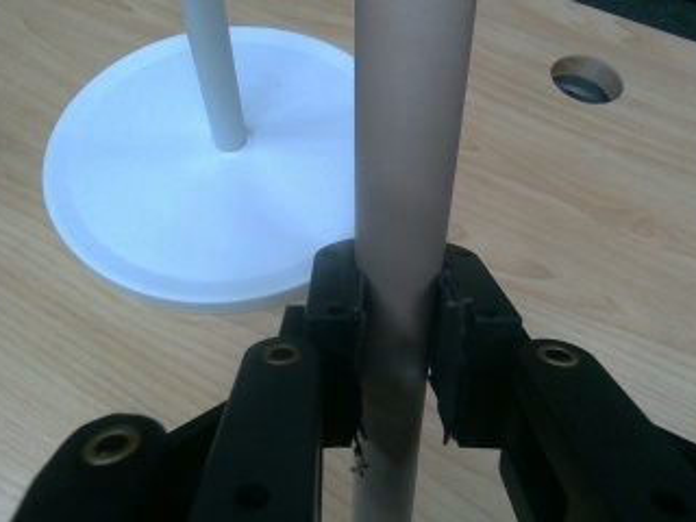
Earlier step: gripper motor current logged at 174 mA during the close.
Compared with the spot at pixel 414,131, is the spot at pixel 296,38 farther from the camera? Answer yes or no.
Yes
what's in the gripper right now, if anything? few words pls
a pale, round pole
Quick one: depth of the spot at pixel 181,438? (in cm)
6.5
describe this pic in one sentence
A black two-jaw gripper is closed around a pale pole above a wood-grain surface, with a white round disc with a thin post standing on it behind and a round hole in the surface at the upper right.
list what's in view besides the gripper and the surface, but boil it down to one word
Poles
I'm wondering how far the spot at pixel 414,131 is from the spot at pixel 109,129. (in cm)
26.1
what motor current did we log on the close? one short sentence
The logged motor current was 174 mA.
